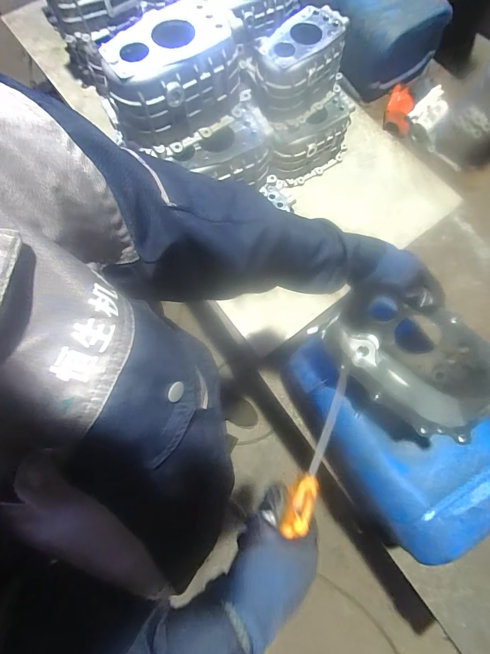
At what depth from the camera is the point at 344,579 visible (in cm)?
128.9

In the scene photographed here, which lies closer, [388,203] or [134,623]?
[134,623]

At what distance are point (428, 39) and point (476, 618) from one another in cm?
159.7

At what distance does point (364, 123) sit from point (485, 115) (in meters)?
0.379

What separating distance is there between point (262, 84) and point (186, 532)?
0.988 m

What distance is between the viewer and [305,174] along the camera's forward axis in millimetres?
1066

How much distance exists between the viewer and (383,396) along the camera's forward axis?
1.858 feet

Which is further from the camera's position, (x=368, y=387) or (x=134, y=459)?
(x=368, y=387)

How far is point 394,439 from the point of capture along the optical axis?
665mm

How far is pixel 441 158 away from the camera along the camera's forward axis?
1.111 m

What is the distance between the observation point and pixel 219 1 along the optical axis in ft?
2.969

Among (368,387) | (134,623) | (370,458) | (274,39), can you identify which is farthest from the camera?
(274,39)

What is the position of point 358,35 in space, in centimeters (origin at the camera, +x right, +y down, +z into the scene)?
(37.3, -95.6, 105.0)

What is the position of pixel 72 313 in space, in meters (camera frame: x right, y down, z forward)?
(-0.087, -0.008, 0.179)

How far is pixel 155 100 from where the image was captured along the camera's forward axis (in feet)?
2.023

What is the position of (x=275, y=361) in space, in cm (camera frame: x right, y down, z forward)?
(8.7, 8.9, 95.5)

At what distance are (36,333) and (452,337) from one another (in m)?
0.680

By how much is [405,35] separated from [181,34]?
2.807ft

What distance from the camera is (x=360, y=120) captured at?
1161 mm

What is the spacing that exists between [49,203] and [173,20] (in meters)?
0.665

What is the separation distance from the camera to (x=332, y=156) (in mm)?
1072

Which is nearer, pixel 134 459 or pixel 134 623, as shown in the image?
pixel 134 459

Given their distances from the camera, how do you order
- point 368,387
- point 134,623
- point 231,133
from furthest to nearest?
point 231,133
point 368,387
point 134,623
